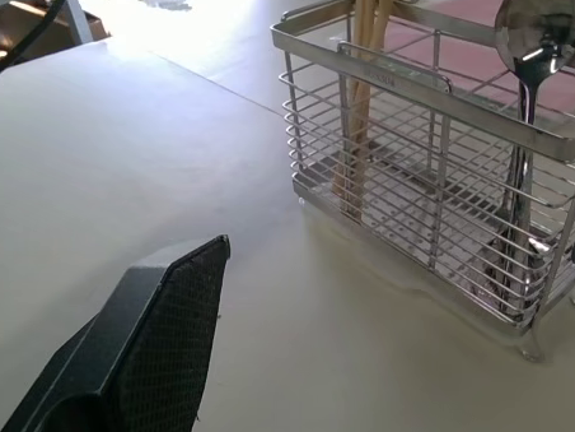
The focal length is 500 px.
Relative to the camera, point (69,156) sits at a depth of 50.5cm.
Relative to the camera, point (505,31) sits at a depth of 22.8cm.
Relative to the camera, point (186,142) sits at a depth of 50.1cm.
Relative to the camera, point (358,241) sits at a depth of 35.5cm.
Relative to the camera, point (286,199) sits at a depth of 40.7cm.
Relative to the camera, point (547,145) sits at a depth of 18.7cm.
